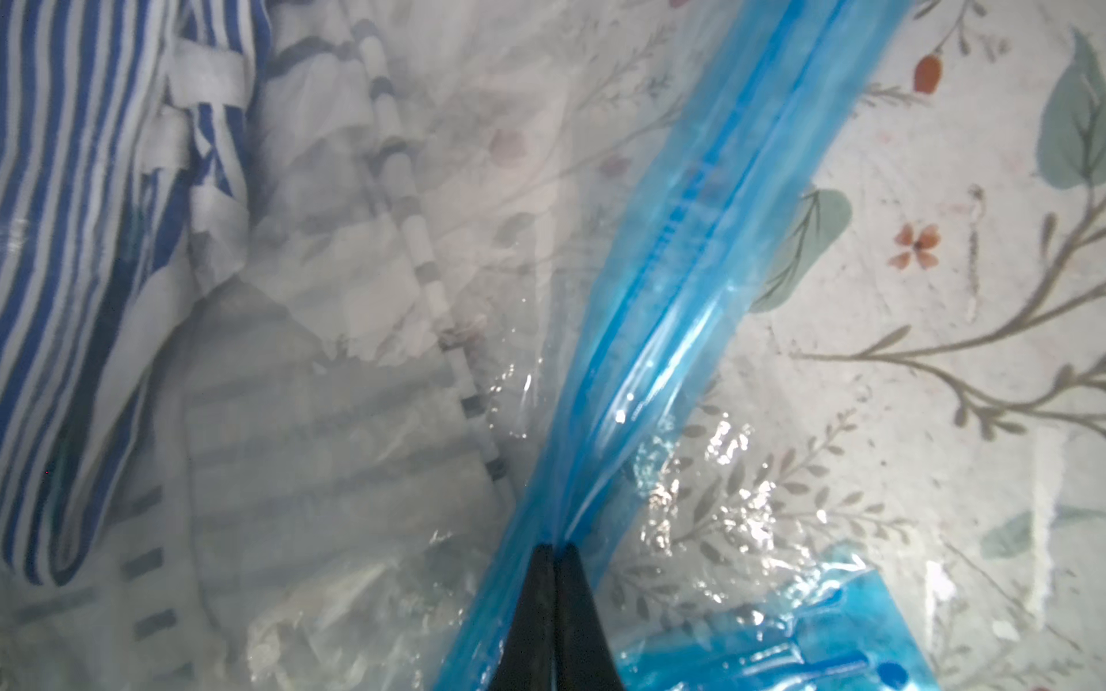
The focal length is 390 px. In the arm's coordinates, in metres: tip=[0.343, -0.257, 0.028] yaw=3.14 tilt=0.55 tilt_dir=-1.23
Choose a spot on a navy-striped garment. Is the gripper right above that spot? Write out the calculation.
Navy-striped garment: pixel (128, 80)
Spot straight below the gripper: (561, 542)
Offset right in the image ≈ -0.137 m
Offset up in the image ≈ 0.132 m
Image right, in the arm's axes = (cos(yaw), sin(yaw)) = (cos(3.14), sin(3.14)) = (-1.000, 0.002)
Image up, in the arm's axes = (-sin(yaw), cos(yaw)) = (-0.002, -1.000)
Move = offset right × image right + offset up × image up = -0.137 × (-1.000, 0.002) + 0.132 × (-0.002, -1.000) = (0.137, -0.132) m
Goal = tip + move = (0.343, -0.257) + (0.137, -0.132) = (0.480, -0.389) m
Length of the move = √(0.137² + (-0.132)²) = 0.190 m
Lined up (within 0.02 m)? 0.190 ≥ 0.02, so no
